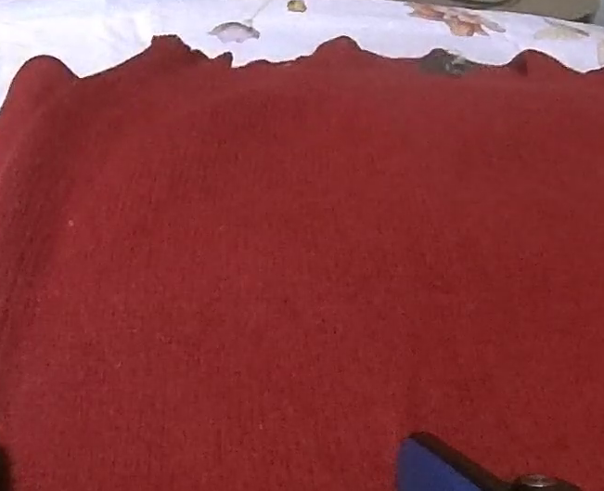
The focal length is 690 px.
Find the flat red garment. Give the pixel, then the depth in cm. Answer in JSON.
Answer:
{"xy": [384, 286], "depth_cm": 19.1}

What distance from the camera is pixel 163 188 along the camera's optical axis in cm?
20.4

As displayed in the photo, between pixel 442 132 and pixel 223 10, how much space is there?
0.728 ft

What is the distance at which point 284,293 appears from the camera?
0.182m

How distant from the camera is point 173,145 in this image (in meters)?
0.219

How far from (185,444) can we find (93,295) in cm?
5.0

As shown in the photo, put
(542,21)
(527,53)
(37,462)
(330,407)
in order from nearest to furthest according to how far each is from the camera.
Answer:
1. (37,462)
2. (330,407)
3. (527,53)
4. (542,21)

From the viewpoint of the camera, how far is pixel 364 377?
16.5cm

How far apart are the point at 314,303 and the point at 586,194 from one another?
0.128m

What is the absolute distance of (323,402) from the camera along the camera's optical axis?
15.7 centimetres

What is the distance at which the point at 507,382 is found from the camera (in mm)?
169

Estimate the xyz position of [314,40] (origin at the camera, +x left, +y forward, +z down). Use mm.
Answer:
(-9, 397, -120)

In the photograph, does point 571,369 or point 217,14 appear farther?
point 217,14

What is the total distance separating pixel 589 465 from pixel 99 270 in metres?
0.132

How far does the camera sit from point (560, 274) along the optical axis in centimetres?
20.9

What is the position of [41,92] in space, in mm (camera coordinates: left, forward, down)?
(95, 240, -58)

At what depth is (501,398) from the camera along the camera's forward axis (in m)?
0.164

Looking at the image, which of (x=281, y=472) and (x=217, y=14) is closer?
(x=281, y=472)
